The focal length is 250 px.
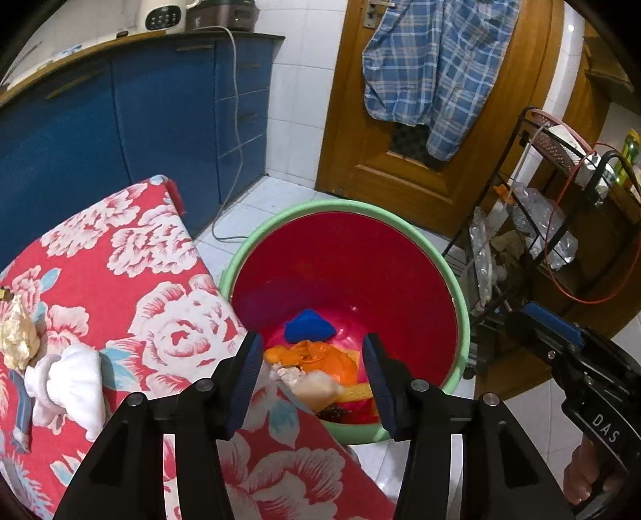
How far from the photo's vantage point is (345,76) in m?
0.763

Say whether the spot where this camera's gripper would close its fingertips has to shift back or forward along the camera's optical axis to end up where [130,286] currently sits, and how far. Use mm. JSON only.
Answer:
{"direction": "forward", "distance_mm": 36}

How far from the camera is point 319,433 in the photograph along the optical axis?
12.6 centimetres

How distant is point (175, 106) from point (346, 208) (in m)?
0.648

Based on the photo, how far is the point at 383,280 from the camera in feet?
1.114

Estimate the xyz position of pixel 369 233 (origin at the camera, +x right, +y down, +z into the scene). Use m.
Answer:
(0.068, -0.050, 0.299)

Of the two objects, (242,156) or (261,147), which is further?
(261,147)

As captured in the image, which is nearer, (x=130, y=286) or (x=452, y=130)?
(x=130, y=286)

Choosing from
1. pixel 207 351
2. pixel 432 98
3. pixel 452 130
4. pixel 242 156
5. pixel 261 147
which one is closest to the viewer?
pixel 207 351

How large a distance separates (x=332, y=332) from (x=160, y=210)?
0.339m

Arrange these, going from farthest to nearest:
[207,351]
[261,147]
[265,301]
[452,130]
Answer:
[261,147] > [452,130] > [265,301] > [207,351]

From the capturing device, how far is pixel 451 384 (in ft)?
0.553

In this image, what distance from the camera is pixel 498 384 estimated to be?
0.585m

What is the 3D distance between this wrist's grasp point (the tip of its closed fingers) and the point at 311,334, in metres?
0.304

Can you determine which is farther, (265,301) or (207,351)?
(265,301)

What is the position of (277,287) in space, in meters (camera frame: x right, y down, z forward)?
(-0.051, 0.019, 0.338)

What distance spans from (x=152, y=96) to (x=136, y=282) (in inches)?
23.77

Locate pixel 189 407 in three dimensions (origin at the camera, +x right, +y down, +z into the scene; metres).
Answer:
(-0.040, 0.042, 0.063)

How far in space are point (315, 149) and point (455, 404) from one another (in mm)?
1224

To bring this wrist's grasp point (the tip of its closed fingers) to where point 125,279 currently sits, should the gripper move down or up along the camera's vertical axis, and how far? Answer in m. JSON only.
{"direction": "up", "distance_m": 0.030}

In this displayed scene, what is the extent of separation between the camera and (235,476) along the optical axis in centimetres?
10.1

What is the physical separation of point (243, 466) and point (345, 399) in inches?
8.89

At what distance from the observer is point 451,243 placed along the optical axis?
0.826 metres

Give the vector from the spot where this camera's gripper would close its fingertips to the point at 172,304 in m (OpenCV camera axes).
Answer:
(-0.108, -0.011, 0.034)

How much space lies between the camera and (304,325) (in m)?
0.427

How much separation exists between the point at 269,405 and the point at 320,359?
0.855 feet

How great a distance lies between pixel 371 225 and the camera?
291mm
